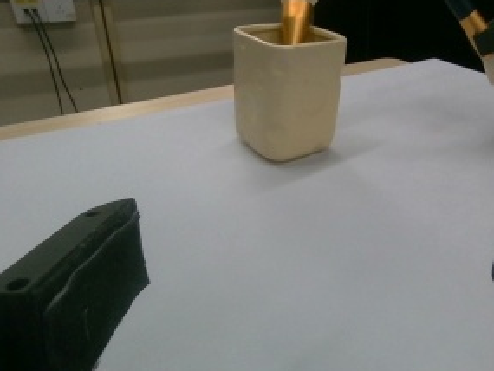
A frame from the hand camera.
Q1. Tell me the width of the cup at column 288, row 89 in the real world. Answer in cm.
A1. 9.6

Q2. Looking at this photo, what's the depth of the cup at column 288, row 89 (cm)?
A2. 30.9

